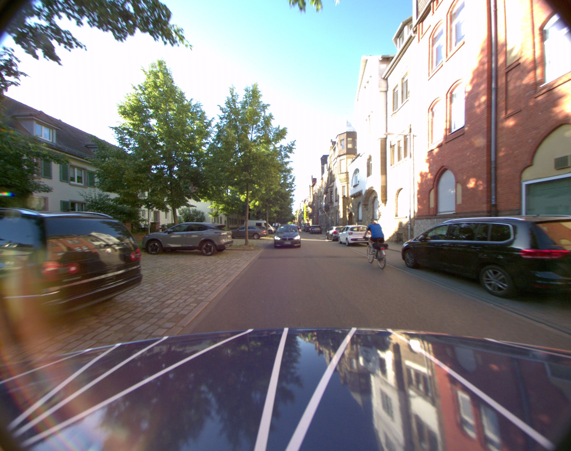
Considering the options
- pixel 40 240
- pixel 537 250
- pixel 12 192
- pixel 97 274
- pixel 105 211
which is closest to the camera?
pixel 40 240

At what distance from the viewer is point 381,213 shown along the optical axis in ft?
56.2

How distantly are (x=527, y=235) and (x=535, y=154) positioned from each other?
5.01 meters

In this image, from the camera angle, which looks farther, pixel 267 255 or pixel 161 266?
pixel 267 255

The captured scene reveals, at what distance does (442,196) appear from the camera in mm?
10168

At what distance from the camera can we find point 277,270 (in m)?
7.44

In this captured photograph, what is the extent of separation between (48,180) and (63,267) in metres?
17.4

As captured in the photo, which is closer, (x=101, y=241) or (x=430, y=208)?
(x=101, y=241)

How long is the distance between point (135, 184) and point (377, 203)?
60.1 feet

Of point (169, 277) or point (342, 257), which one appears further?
point (342, 257)

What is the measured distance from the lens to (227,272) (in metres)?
7.00

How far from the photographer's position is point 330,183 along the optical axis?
37.9 m

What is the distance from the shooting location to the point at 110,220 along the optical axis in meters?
14.6

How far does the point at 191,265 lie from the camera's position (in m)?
8.20

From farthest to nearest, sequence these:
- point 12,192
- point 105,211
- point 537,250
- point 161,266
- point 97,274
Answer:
point 105,211 → point 12,192 → point 161,266 → point 537,250 → point 97,274

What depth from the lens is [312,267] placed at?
776 centimetres

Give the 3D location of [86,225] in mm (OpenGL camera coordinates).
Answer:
(-3307, 33, -3310)

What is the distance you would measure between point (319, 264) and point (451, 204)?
7.14 m

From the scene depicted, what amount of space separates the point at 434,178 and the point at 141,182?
53.7 feet

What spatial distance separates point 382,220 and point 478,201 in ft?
29.1

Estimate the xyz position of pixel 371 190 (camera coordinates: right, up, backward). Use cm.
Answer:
(765, 336, -1798)

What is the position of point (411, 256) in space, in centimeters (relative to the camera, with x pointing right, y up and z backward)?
(426, -99, -683)

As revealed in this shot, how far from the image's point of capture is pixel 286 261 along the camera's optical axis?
9148mm
